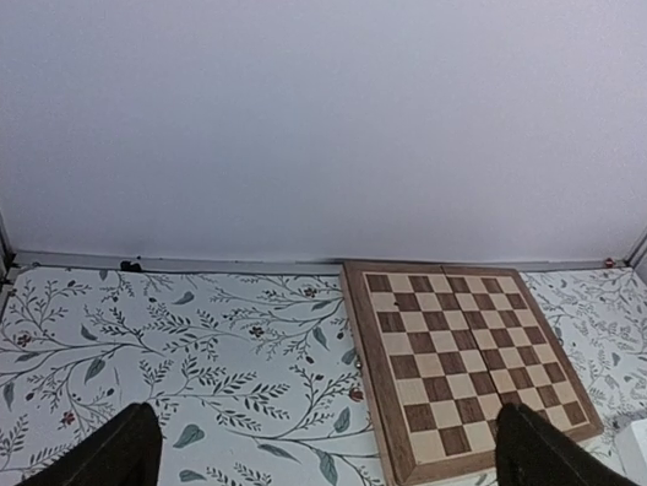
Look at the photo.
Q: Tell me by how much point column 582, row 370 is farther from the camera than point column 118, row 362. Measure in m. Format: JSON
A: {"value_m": 0.124}
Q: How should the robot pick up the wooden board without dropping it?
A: Grip it firmly by its raised wooden edge and keep it level while lifting, since it may fold along the middle seam.
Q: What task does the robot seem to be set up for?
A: It seems to be set up for handling the board or for a board game, though no action is clearly under way.
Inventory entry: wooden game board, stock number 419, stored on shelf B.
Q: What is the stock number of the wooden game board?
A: The stock number of the wooden game board is 419.
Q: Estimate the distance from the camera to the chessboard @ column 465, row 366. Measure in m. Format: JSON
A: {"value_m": 0.441}
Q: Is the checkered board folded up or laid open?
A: laid open and flat
